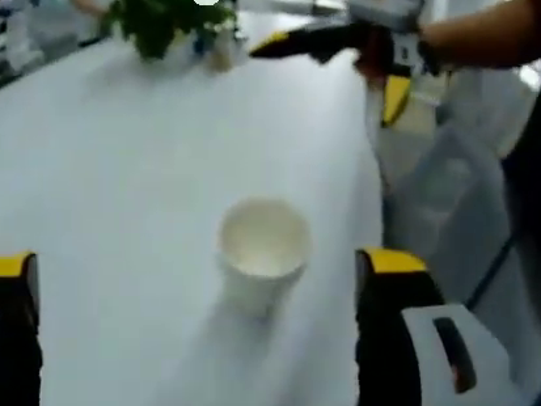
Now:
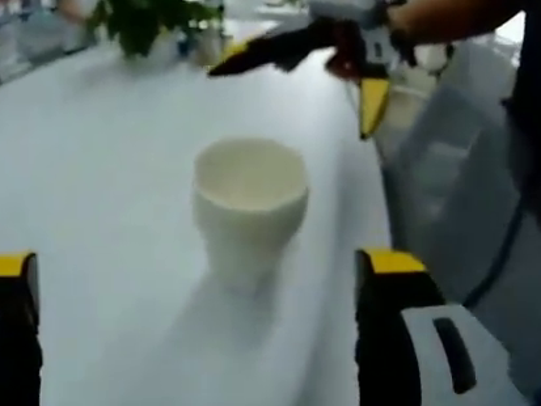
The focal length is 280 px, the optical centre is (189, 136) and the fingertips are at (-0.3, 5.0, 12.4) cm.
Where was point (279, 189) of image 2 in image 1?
[283, 251]
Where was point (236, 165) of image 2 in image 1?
[250, 225]
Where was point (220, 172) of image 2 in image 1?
[237, 231]
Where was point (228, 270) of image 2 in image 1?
[240, 296]
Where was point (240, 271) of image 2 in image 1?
[250, 299]
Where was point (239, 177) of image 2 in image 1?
[252, 238]
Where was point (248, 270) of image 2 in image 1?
[257, 299]
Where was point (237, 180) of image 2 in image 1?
[251, 241]
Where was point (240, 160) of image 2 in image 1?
[254, 220]
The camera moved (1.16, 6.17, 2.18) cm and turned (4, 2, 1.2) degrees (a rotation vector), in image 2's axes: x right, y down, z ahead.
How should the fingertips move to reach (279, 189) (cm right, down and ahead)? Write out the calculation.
Match in image 1: (283, 251)
Lens distortion: too large to triangulate
Estimated depth ≈ 14.7 cm
Right of the camera ≈ 4.9 cm
Down from the camera ≈ 2.9 cm
Offset = (right, down, depth) - fingertips = (4.9, 2.9, 14.7) - (-0.3, 5.0, 12.4) = (5.2, -2.1, 2.3) cm
If I closed now, would that point be between the fingertips? no
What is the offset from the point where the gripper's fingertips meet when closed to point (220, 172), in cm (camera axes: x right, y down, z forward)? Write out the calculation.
Match in image 1: (237, 231)
Lens distortion: too large to triangulate
Estimated depth ≈ 16.6 cm
Right of the camera = (x - centre x) × depth / focal length = (220 - 189) × 16.6 / 280 = 1.8 cm
Down from the camera = (y - centre y) × depth / focal length = (172 - 136) × 16.6 / 280 = 2.1 cm
Offset = (right, down, depth) - fingertips = (1.8, 2.1, 16.6) - (-0.3, 5.0, 12.4) = (2.1, -2.9, 4.2) cm
If I closed now, would that point be between the fingertips? no
